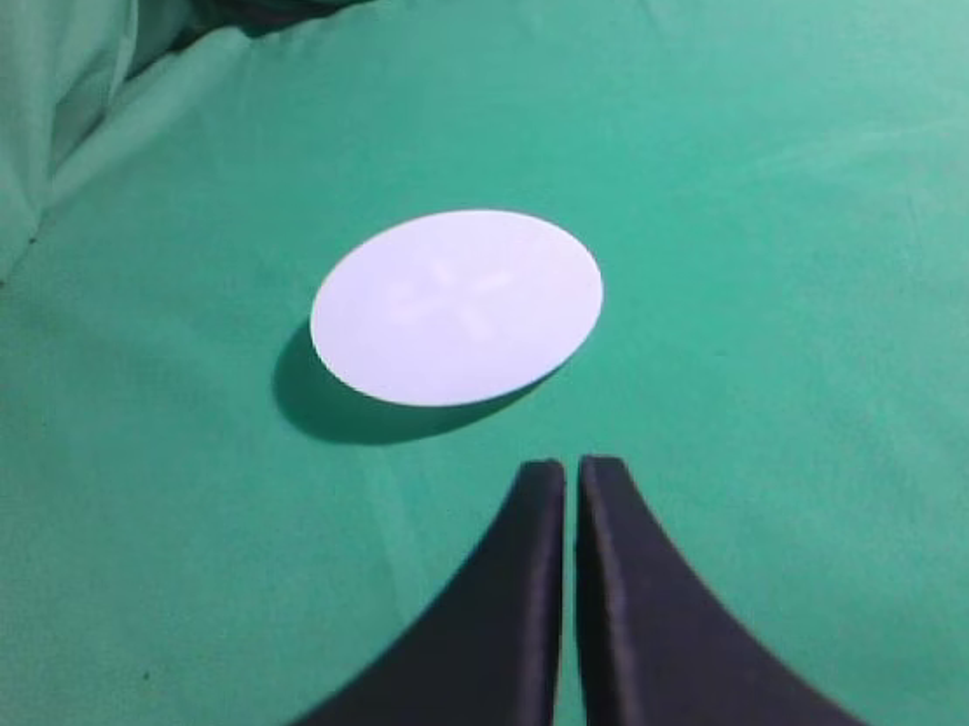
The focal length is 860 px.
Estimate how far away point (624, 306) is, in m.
0.335
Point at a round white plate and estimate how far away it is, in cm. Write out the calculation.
Position in the image: (456, 309)
Opposite edges: (312, 328), (601, 287)
Apparent size = sqrt((601 - 312)^2 + (328 - 287)^2) = 292 px
True size ≈ 11.6 cm
Distance from the camera = focal length * true size / apparent size = 860 * 11.6 / 292 = 34.2 cm
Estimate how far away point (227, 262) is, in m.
0.420
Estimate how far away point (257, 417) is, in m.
0.330
